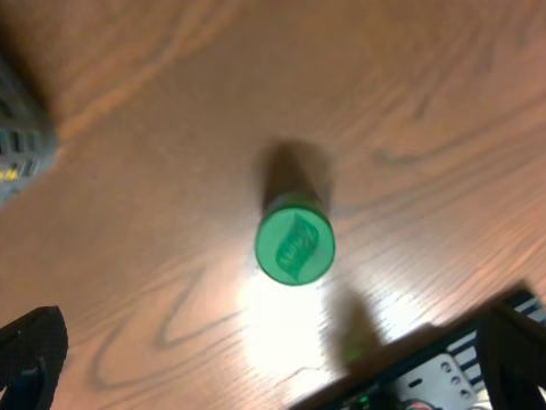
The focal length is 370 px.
Looking at this photo, is the spot at pixel 173,330 or the spot at pixel 398,89 farther from where the picture was taken? Answer: The spot at pixel 173,330
The spot at pixel 356,146 closer than 30 centimeters to the lens? Answer: No
Is the spot at pixel 5,218 more in the foreground than the spot at pixel 27,148? Answer: No
Range to the spot at pixel 116,152? Answer: Roughly 37.8 centimeters
Kindly provide the distance between the spot at pixel 5,218 and the spot at pixel 398,89. Answer: Roughly 43.2 centimeters
Tell me the distance from the camera to the spot at pixel 145,309. Answer: Roughly 41.0 centimeters
I'm wondering how far the spot at pixel 173,330 is from the spot at pixel 27,148. Answer: Roughly 23.4 centimeters
